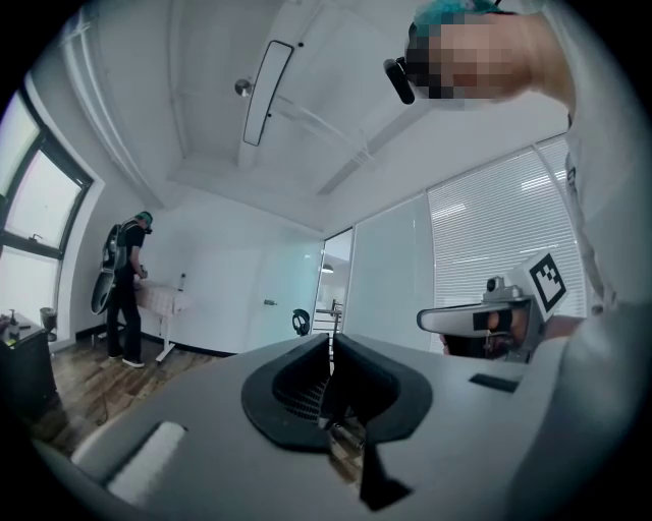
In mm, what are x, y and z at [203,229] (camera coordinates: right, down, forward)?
(-1943, -459, 1986)

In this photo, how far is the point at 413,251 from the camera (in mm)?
1335

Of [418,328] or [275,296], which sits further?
[275,296]

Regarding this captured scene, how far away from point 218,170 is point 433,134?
10.950 feet

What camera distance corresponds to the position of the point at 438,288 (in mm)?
1050

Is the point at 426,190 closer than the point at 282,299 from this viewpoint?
Yes

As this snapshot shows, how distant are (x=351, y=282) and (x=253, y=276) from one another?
1534mm

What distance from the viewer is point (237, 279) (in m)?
2.166

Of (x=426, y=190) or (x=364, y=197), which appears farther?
(x=364, y=197)

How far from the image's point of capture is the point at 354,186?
2.472m

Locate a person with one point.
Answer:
(123, 291)

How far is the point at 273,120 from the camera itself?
1708 mm

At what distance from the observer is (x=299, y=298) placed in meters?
2.593

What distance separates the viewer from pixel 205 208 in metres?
2.034

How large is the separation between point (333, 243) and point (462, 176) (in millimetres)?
2253

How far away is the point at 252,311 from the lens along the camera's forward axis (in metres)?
2.194

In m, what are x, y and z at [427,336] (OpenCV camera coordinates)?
(0.781, 0.612, 1.010)

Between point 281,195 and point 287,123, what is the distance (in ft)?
4.293
